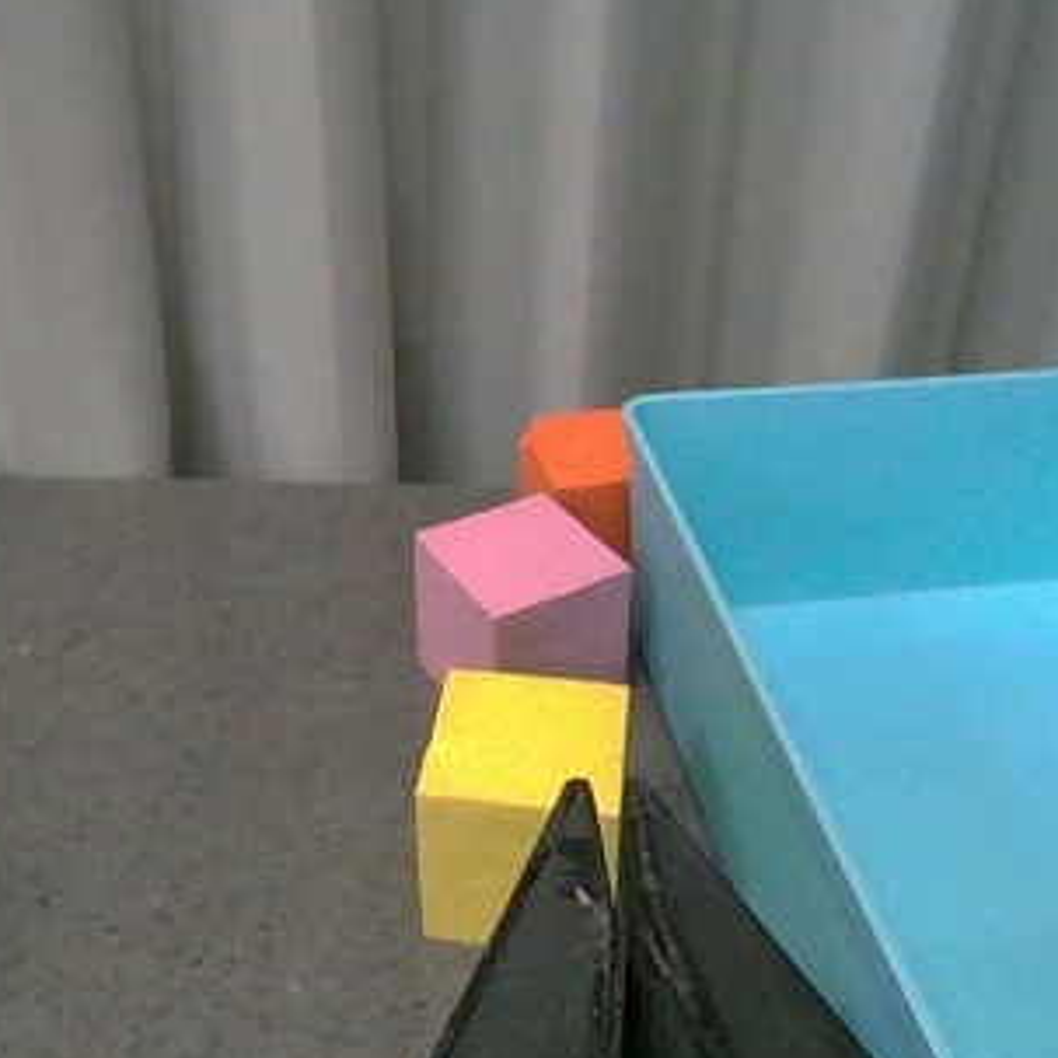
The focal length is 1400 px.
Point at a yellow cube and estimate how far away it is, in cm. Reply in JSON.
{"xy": [518, 735], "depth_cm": 41.0}
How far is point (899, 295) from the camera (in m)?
0.620
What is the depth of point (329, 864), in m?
0.453
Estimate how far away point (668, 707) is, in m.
0.502
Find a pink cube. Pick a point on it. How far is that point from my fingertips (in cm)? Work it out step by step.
Where the fingertips would meet: at (564, 818), depth: about 10.0 cm
Pink cube: at (518, 591), depth: about 47.6 cm
Forward = object depth - fingertip depth = 47.6 - 10.0 = 37.6 cm
Right of the fingertips: about 1.4 cm
Down from the fingertips: about 0.7 cm
Total distance = sqrt(forward^2 + right^2 + down^2) = sqrt(37.6^2 + 1.4^2 + 0.7^2) = 37.6 cm
